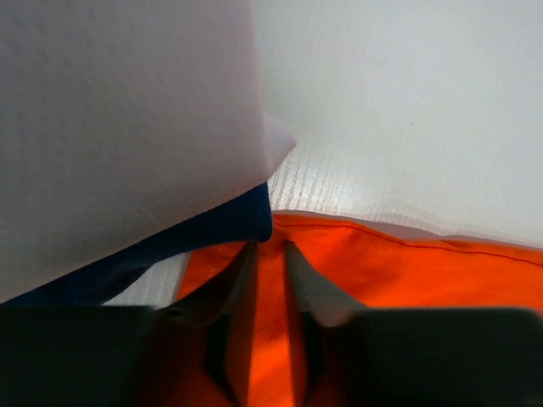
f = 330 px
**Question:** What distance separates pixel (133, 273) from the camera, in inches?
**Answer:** 5.7 inches.

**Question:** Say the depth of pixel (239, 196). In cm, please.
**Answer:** 14.0 centimetres.

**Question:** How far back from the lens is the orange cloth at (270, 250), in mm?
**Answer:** 150 millimetres.

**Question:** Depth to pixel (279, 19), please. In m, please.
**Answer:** 0.128 metres.

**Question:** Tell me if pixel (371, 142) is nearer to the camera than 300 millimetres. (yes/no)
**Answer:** Yes.

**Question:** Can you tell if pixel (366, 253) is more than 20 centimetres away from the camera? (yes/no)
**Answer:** No.

